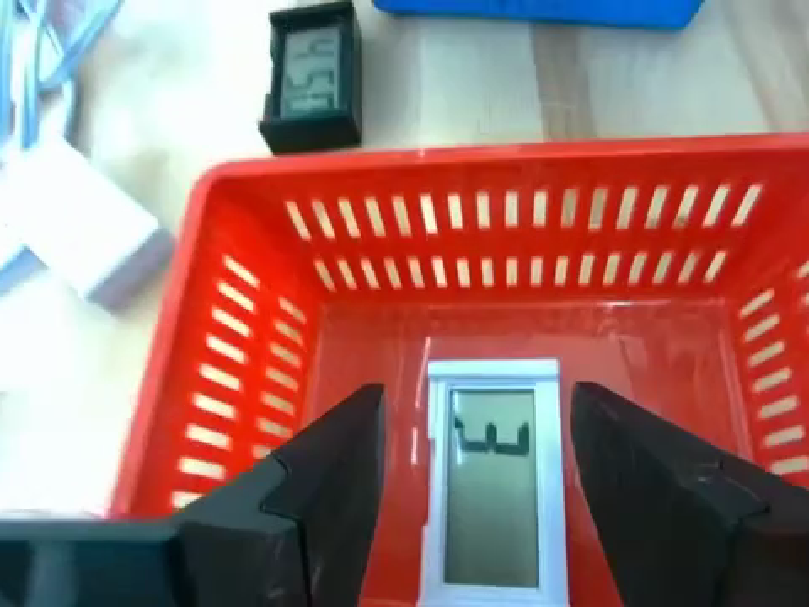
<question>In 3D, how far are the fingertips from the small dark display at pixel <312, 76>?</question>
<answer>15.1 cm</answer>
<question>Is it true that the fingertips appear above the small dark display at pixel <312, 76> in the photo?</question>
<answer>no</answer>
